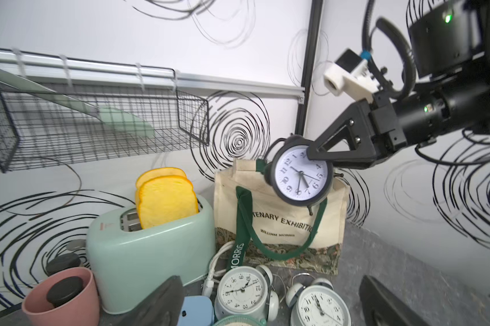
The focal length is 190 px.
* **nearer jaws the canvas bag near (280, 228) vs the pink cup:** The canvas bag.
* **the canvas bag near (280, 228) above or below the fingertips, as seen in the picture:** Above.
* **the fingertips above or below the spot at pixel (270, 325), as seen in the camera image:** Above.
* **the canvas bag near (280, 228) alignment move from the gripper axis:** 0.019 m right, 0.205 m down.
